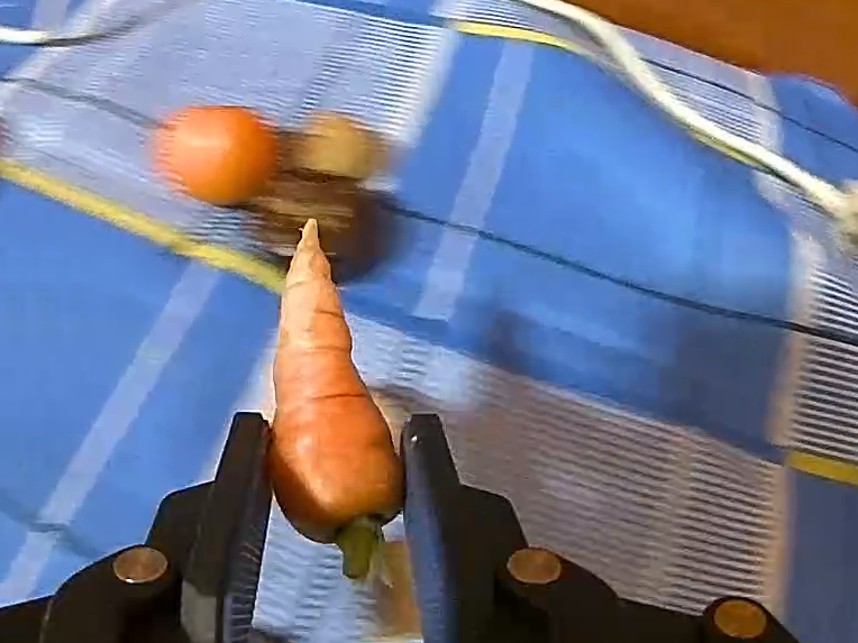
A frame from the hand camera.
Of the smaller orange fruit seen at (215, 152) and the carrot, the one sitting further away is the smaller orange fruit.
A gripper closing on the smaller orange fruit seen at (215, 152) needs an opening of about 1.7 inches.
